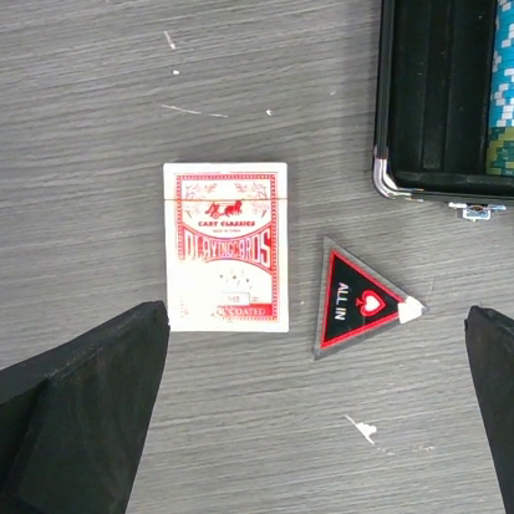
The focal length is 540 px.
Give your best guess for how wide the red-backed card deck at 224,197 is. Answer in m.
Answer:
roughly 0.064 m
